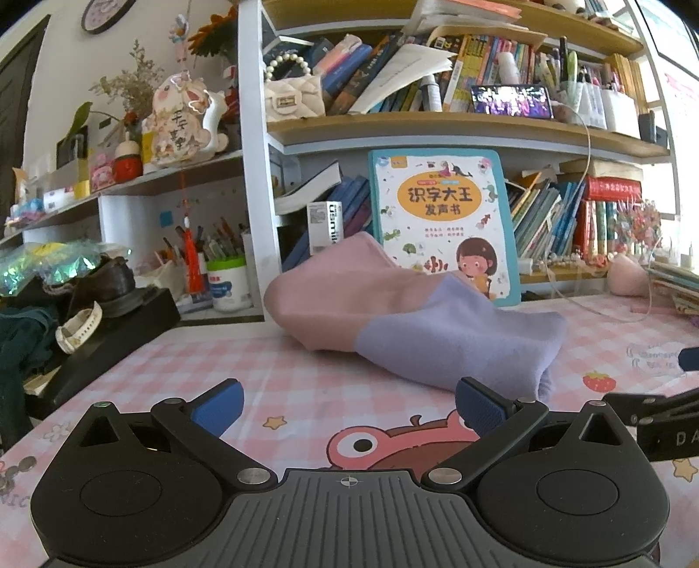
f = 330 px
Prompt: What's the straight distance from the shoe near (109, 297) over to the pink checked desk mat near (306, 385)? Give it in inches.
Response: 15.1 inches

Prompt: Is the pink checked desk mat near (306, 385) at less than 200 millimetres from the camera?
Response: nope

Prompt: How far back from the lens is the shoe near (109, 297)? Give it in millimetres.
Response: 433 millimetres

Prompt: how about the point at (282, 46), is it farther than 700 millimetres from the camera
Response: nope

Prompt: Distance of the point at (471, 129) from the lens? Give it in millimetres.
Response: 525 millimetres

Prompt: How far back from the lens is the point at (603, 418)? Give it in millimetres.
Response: 68 millimetres

